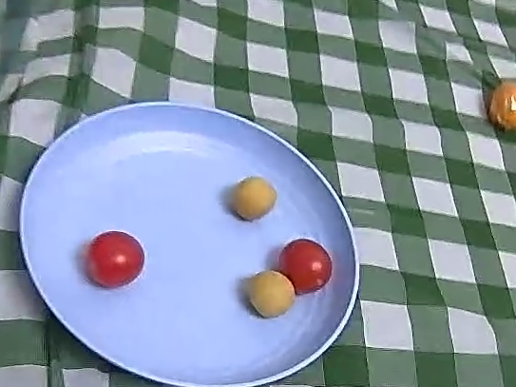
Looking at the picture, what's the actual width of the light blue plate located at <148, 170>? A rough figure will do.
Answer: 20 cm
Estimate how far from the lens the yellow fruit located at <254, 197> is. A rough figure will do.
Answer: 43 cm
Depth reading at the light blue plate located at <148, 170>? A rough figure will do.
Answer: 44 cm
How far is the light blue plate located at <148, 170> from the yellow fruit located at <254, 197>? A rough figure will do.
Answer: 7 cm
